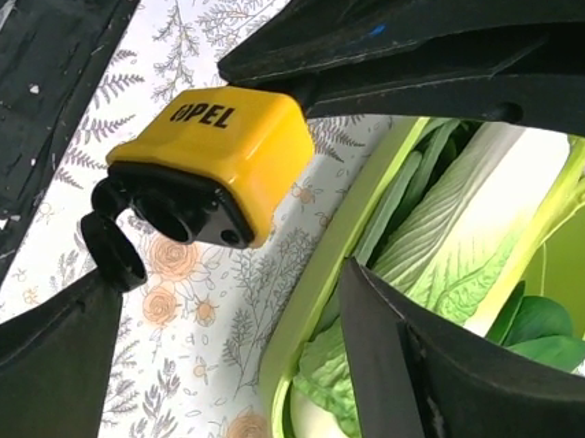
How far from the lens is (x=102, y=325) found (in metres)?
0.121

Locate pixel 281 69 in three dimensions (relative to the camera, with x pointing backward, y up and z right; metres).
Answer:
(-0.155, 0.043, -0.003)

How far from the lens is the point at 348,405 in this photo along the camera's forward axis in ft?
1.096

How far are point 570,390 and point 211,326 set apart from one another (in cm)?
38.9

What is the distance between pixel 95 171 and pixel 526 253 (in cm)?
35.0

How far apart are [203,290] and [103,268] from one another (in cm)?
30.7

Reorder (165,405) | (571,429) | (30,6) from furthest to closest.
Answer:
(165,405), (30,6), (571,429)

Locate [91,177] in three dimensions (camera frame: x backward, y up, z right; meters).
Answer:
(-0.386, 0.031, -0.150)

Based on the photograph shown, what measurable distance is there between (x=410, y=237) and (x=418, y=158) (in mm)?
80

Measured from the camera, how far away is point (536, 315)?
48.1 centimetres

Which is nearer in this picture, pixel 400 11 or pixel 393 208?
pixel 400 11

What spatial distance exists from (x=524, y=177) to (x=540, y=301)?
0.463 feet

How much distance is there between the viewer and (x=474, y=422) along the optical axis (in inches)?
2.70

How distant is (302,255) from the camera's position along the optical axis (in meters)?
0.475

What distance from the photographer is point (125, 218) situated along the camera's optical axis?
1.312 ft

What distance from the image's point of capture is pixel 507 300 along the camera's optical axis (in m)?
0.477

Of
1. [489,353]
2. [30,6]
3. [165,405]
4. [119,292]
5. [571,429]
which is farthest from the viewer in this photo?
[165,405]

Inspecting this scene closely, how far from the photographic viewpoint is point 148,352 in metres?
0.413

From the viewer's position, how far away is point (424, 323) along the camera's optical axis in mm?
102

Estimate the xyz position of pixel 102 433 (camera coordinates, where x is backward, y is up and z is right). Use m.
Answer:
(-0.398, -0.163, -0.144)

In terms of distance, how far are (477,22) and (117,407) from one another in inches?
14.75

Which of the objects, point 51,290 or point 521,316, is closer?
point 51,290

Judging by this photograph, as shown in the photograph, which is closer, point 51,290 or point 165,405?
point 51,290
